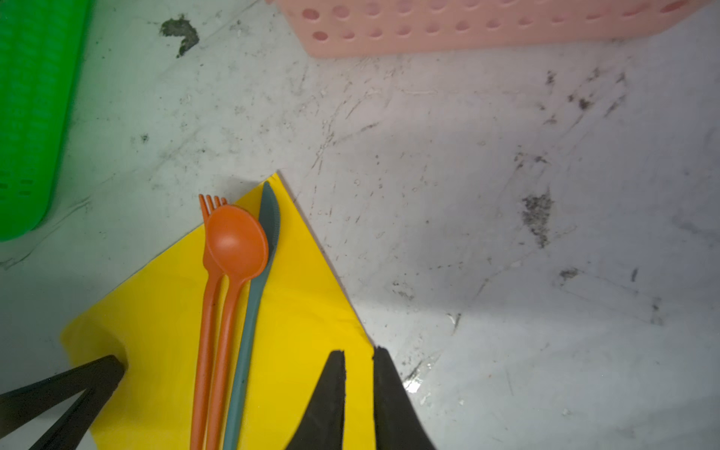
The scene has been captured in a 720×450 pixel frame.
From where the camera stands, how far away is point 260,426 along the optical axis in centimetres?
15.9

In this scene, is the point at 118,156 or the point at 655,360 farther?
the point at 118,156

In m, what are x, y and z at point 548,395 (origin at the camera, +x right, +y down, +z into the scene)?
(0.103, 0.089, 0.135)

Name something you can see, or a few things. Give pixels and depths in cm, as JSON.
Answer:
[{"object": "teal knife", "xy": [252, 312], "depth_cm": 15.9}, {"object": "orange spoon", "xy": [237, 241], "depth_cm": 15.0}, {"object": "orange fork", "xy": [208, 296], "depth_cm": 16.2}]

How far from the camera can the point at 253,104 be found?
166mm

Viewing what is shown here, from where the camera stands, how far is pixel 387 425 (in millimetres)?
62

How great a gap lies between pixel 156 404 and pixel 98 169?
161 millimetres

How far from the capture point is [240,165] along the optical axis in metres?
0.17

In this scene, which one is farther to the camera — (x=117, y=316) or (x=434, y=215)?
(x=117, y=316)

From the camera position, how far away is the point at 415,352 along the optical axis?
0.15 metres

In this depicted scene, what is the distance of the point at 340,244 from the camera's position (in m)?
0.15

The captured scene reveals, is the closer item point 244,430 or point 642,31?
point 642,31

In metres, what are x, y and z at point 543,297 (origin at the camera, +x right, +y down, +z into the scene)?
(0.102, 0.040, 0.137)

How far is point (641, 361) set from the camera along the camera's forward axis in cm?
12.9

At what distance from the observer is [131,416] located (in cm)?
17.5

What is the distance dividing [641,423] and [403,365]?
12.0cm

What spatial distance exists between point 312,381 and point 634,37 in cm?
25.2

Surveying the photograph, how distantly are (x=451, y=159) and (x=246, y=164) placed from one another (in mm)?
128
